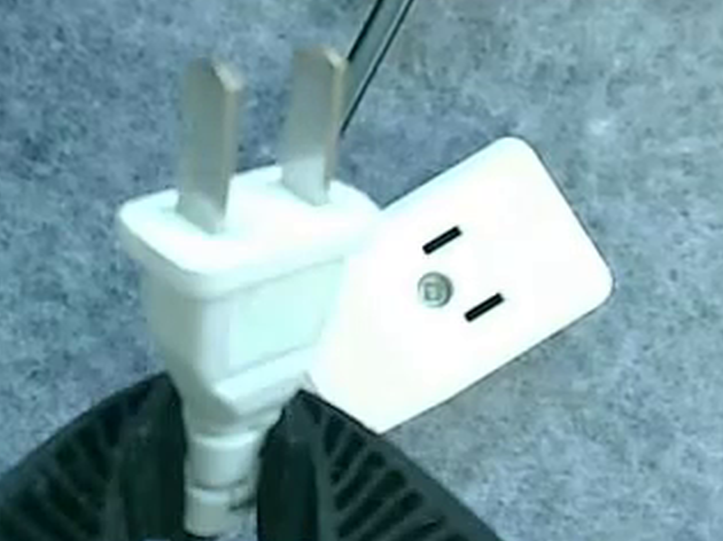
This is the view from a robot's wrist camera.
(1) How far into the scene is the point at (60, 111), counting from the camera in cm?
Solution: 16.7
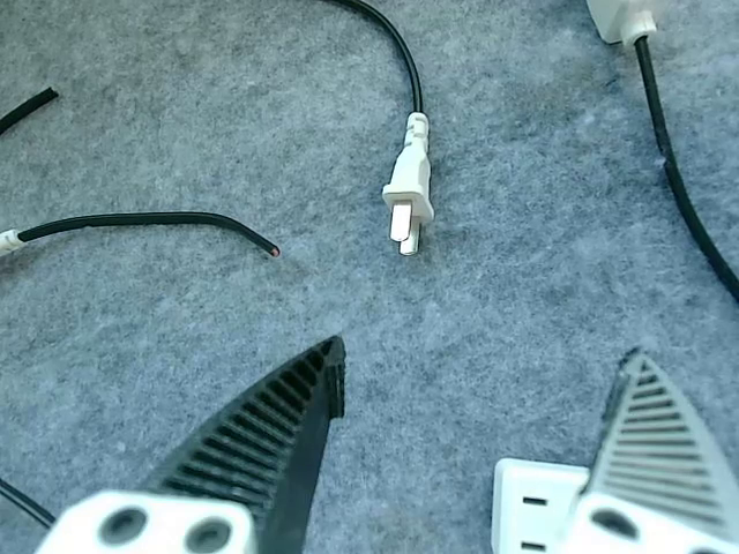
(2) How far into the scene is the point at (452, 312), counting from the camera in cm?
Solution: 18.2
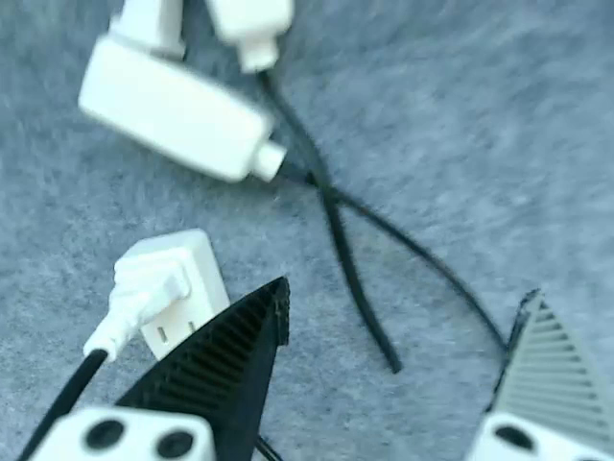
(3) How far into the scene is the point at (538, 25), counting from the camera in cm?
Solution: 12.4
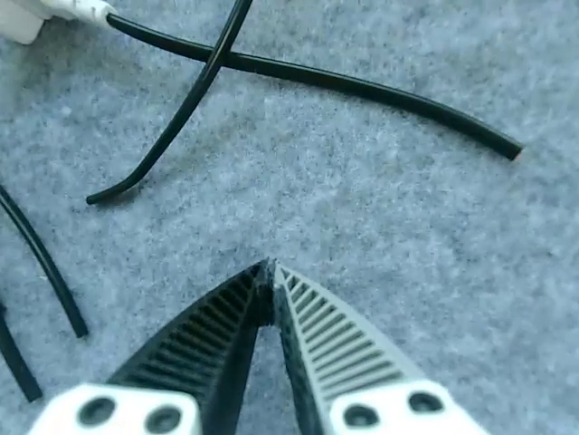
(4) How far into the scene is the point at (488, 406), counting from the camera in cm?
Solution: 11.4
